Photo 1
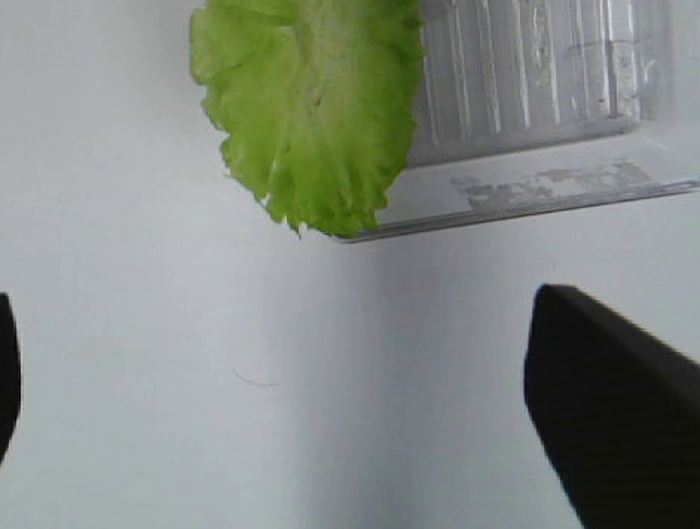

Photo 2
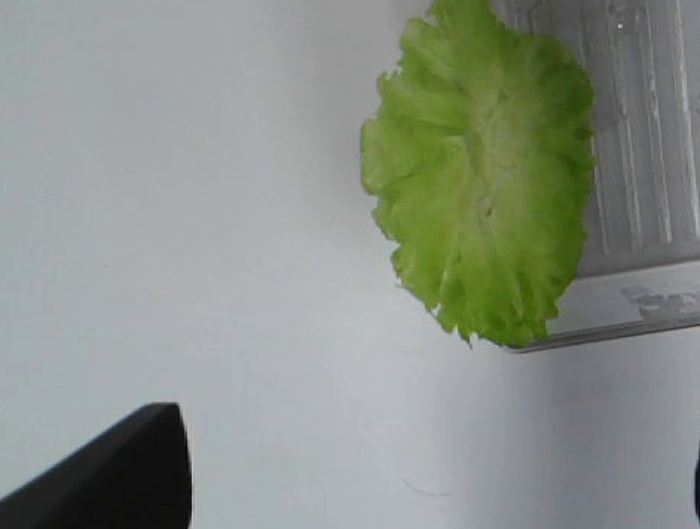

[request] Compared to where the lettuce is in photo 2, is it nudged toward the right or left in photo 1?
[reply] Left.
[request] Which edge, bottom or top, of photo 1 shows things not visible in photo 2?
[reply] Bottom.
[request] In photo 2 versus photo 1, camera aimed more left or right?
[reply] Left.
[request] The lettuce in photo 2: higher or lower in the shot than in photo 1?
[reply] Lower.
